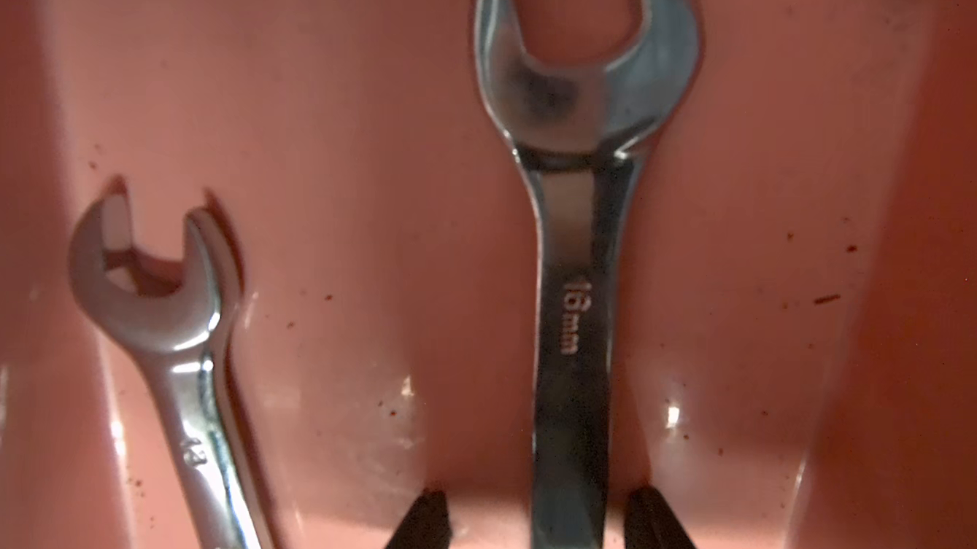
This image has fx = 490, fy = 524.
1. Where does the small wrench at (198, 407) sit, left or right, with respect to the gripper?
left
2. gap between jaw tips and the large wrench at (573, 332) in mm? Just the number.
38
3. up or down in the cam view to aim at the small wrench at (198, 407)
up
